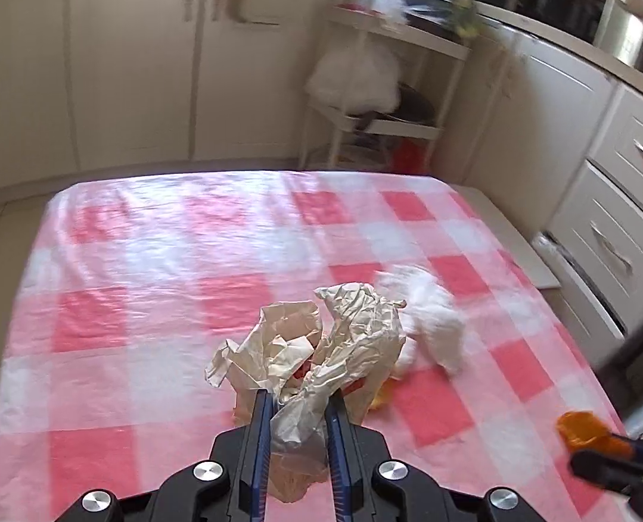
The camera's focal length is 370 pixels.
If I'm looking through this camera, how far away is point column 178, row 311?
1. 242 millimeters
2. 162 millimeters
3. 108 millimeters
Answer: 1.
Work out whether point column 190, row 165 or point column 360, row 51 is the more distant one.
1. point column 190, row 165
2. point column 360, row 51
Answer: 1.
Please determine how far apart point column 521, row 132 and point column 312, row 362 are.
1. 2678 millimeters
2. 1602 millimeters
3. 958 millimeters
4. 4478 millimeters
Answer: 3.
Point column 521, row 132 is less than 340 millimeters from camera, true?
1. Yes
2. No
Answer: 2.
